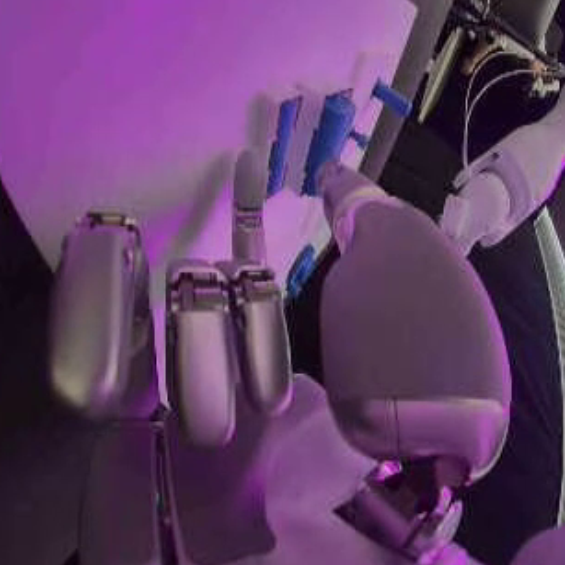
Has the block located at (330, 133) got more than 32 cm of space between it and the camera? No.
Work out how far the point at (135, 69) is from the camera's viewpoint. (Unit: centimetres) Roughly 6 cm.
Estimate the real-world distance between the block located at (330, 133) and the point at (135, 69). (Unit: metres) Roughly 0.12 m.
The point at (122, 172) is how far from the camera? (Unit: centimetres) Roughly 8 cm.
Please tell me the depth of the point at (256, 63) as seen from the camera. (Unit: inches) Roughly 4 in.
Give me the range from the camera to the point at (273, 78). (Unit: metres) Roughly 0.11 m.
